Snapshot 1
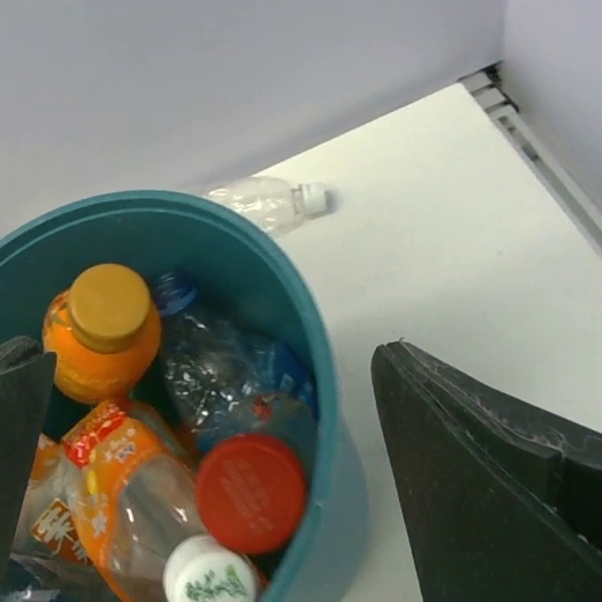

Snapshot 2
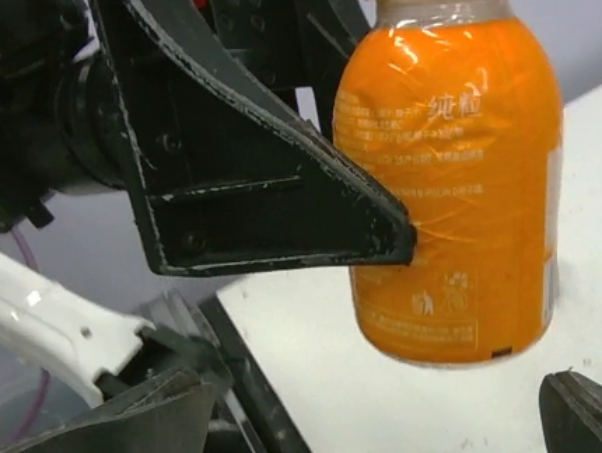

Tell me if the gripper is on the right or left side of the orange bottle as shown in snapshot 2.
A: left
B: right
A
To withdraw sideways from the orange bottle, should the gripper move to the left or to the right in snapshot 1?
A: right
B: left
A
